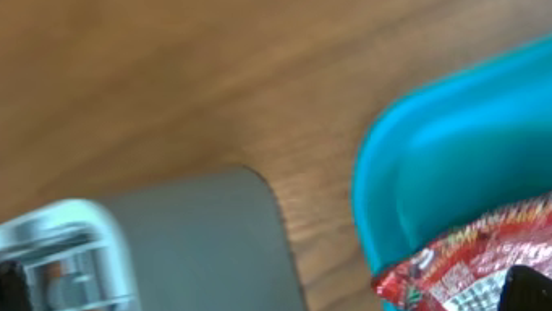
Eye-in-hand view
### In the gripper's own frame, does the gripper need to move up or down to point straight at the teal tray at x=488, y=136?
down

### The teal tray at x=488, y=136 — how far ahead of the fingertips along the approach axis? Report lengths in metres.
0.123

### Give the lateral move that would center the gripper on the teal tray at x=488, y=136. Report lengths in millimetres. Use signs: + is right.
94

